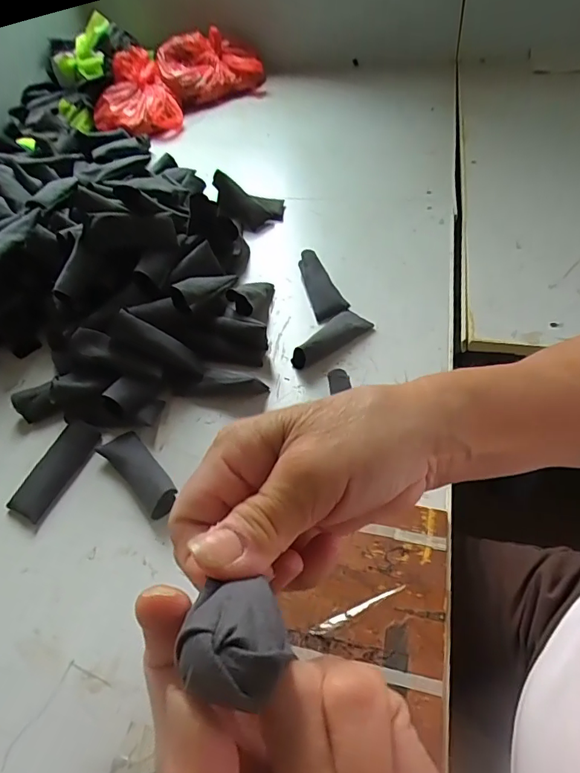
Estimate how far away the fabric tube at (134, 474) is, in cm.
46.8
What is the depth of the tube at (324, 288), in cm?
61.1
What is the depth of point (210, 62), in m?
0.931
